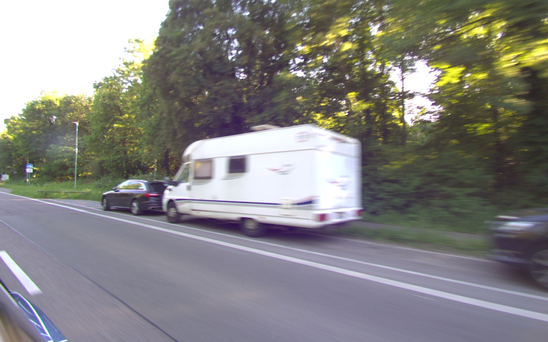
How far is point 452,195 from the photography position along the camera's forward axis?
36.6 feet

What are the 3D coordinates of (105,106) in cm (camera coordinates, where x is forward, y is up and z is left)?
(3229, 694, 1851)

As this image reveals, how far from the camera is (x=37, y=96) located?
59411 millimetres

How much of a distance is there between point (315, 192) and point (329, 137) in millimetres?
1327

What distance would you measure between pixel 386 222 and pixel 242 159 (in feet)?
19.6

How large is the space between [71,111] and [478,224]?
5346 cm

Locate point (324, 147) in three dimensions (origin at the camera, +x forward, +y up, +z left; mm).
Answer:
(6560, 516, -1127)

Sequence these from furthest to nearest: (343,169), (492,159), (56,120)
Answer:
(56,120)
(492,159)
(343,169)

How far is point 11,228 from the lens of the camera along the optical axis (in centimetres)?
837

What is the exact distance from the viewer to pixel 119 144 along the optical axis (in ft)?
109

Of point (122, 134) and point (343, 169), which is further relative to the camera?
point (122, 134)

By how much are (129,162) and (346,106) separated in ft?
85.0

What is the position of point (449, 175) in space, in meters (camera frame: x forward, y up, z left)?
(11.19, -0.16, -6.60)

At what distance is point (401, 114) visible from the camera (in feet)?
48.0

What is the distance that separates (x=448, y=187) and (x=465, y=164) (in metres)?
2.32

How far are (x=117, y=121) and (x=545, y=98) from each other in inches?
1403

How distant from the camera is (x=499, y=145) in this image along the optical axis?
14.8m

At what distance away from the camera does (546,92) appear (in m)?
10.2

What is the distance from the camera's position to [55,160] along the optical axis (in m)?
50.6

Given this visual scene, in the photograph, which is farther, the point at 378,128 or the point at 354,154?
the point at 378,128

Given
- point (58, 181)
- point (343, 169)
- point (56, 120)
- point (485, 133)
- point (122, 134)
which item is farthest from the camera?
point (56, 120)

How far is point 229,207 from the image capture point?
7.98 m

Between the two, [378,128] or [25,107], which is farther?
[25,107]
